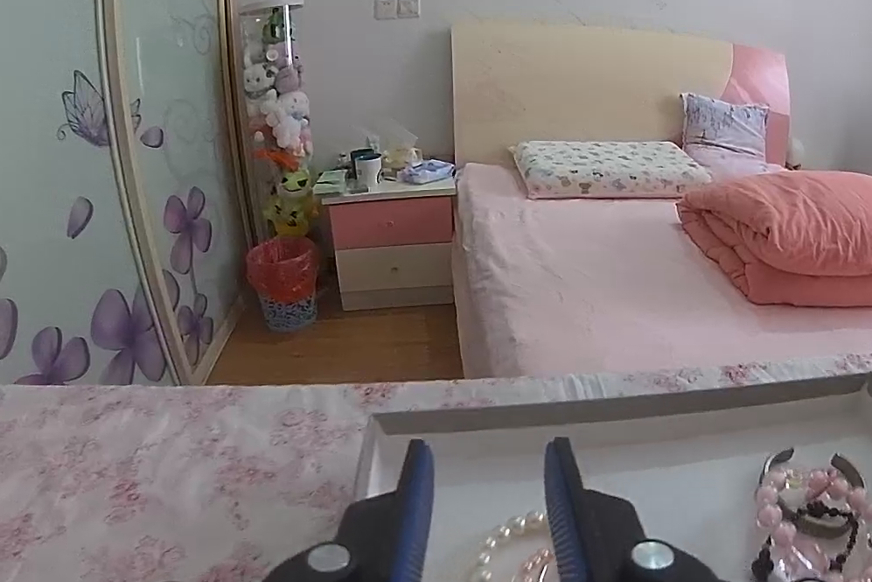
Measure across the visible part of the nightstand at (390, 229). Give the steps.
Actual span ~ 46.5 cm
Edges: (387, 180), (396, 306)
Apparent span = sqrt((396 - 387)**2 + (306 - 180)**2) = 126 px
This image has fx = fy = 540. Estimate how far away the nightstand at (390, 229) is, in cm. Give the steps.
Distance = focal length * actual span / apparent span = 540 * 46.5 / 126 = 199.3 cm
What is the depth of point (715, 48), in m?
1.905
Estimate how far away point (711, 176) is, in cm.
181.2
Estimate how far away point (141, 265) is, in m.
1.255
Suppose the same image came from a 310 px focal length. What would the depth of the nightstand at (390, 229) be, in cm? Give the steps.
Distance = focal length * actual span / apparent span = 310 * 46.5 / 126 = 114.4 cm
